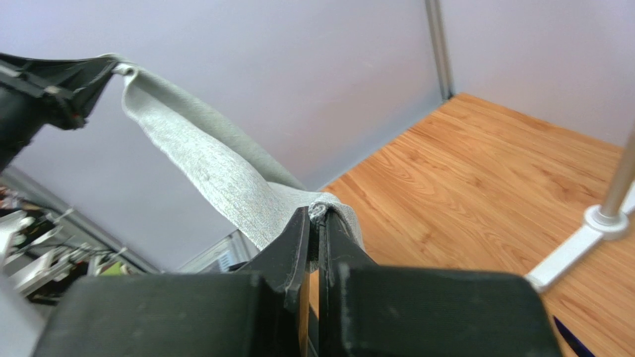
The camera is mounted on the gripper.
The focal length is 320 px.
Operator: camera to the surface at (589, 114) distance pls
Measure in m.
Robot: 0.661 m
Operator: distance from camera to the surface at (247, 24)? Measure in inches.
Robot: 27.4 in
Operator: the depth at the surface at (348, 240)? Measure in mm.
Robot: 102 mm
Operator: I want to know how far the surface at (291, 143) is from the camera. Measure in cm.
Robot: 88.0 cm
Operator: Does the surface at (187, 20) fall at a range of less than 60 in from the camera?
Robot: Yes
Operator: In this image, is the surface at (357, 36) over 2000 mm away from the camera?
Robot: No
